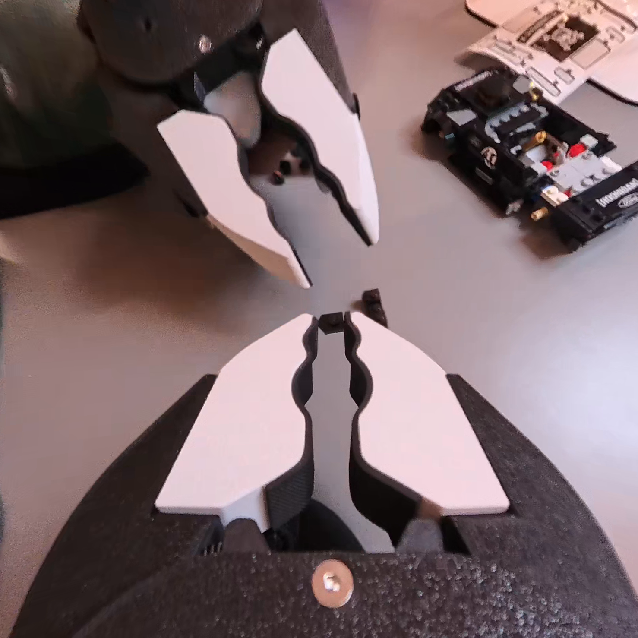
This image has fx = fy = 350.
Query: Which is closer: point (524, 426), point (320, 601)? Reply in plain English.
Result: Looks like point (320, 601).
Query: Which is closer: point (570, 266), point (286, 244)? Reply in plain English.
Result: Looks like point (286, 244).
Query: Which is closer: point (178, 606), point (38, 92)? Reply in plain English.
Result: Looks like point (178, 606).
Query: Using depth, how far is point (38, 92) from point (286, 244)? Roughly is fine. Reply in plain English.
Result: Just about 23 cm.
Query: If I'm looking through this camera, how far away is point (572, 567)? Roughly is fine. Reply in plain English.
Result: The camera is 5 cm from point (572, 567).
